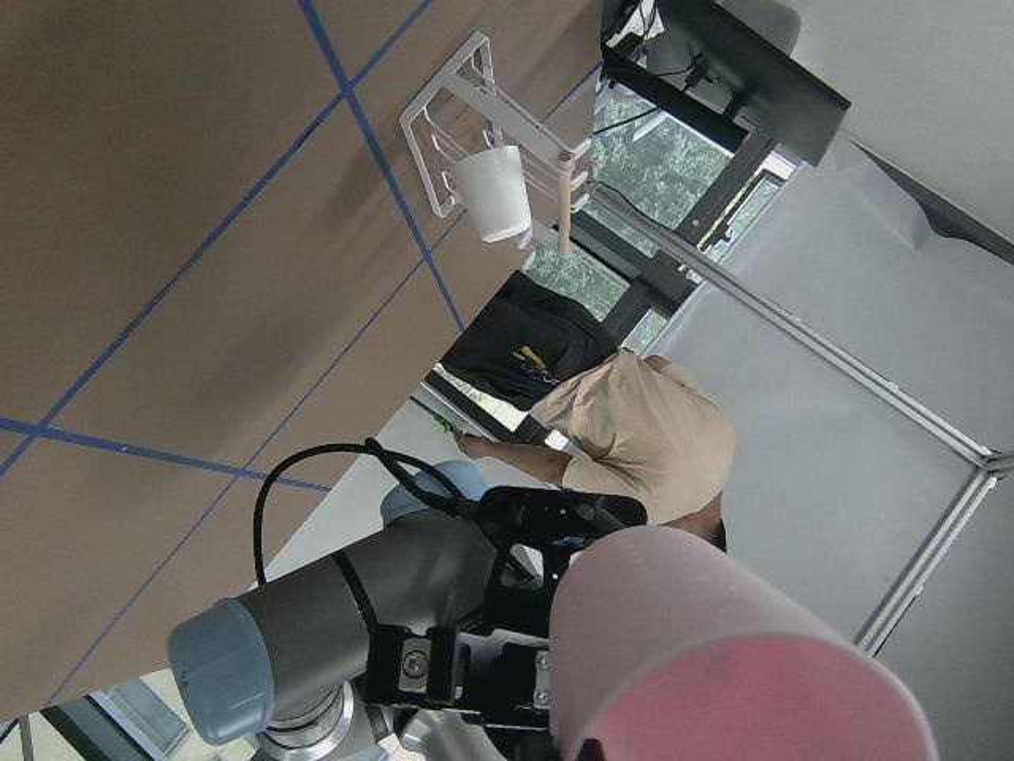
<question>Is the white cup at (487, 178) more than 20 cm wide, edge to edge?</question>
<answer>No.</answer>
